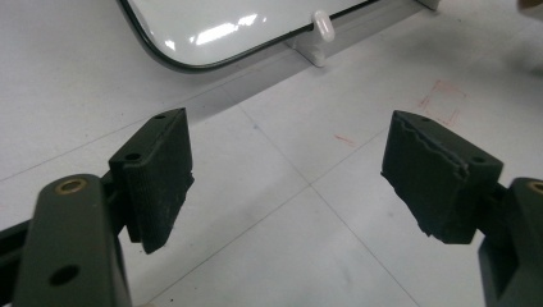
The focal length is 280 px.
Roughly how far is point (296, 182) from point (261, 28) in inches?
3.88

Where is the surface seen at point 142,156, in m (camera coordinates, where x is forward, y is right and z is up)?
(0.074, -0.034, -0.001)

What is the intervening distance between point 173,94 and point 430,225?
0.165 metres

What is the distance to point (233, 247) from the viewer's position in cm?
13.7

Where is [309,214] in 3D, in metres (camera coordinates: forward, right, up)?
(0.151, 0.020, -0.033)

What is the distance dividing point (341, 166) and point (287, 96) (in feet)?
0.210

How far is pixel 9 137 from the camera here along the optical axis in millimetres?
154

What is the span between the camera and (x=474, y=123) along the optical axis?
209 mm

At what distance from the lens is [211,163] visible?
0.161 meters

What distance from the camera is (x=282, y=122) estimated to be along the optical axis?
18.4 centimetres

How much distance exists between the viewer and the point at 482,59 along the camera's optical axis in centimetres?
25.8

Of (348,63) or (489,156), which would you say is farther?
(348,63)

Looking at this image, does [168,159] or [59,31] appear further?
[59,31]

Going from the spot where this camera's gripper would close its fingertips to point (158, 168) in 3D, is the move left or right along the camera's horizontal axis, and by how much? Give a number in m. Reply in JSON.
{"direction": "left", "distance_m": 0.036}

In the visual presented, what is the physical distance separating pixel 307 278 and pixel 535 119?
0.760 feet

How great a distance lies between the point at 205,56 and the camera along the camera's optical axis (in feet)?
0.517

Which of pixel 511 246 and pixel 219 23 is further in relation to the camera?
pixel 219 23

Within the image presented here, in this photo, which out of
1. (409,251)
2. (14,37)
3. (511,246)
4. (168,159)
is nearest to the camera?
(511,246)

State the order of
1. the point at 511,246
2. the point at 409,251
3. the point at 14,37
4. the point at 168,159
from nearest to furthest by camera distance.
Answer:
the point at 511,246 < the point at 168,159 < the point at 409,251 < the point at 14,37

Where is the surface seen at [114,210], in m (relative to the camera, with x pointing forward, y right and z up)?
(0.072, -0.041, -0.015)

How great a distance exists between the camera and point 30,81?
17.7 cm

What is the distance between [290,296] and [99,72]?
186mm

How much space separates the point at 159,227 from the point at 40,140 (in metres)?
0.129

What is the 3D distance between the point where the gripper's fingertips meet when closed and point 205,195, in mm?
64

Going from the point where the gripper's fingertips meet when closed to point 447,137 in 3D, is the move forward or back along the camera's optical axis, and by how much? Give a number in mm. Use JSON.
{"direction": "back", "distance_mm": 24}

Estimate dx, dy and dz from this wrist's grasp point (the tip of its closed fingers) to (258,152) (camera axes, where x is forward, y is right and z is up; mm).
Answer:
(61, -13, -4)

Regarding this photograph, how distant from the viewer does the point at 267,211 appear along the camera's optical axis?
14.9 cm
